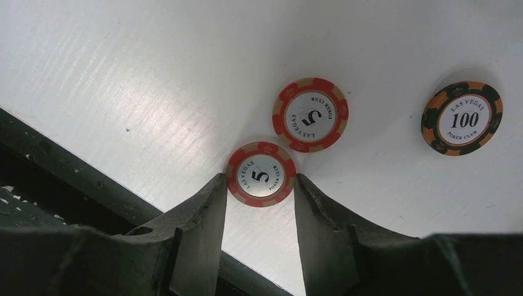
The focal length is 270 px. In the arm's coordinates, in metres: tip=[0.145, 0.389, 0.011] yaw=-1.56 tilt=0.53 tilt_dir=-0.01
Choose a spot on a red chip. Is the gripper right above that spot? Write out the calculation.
Red chip: at (261, 174)
Going straight down, the gripper lands at: (260, 177)
Error right in the image ≈ 0.000 m
Error up in the image ≈ 0.002 m
Image right, in the arm's axes = (cos(yaw), sin(yaw)) = (cos(-1.56), sin(-1.56)) = (0.011, -1.000)
Image up, in the arm's axes = (-sin(yaw), cos(yaw)) = (1.000, 0.011)
Move = error right × image right + error up × image up = 0.000 × (0.011, -1.000) + 0.002 × (1.000, 0.011) = (0.002, 0.000) m
New position = tip + move = (0.145, 0.389) + (0.002, 0.000) = (0.147, 0.389) m
Distance to move = √(0.002² + 0.000²) = 0.002 m
Lined up (within 0.02 m)? 0.002 < 0.02, so yes
